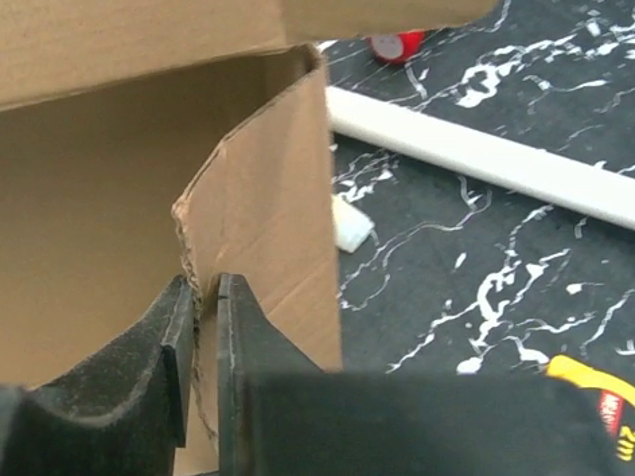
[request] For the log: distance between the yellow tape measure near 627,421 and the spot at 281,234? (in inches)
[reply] 8
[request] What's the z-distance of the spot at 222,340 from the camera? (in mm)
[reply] 97
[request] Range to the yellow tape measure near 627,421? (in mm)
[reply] 278
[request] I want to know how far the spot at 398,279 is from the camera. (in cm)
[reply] 33
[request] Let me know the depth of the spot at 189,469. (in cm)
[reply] 27
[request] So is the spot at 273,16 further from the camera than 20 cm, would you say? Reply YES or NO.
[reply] NO.
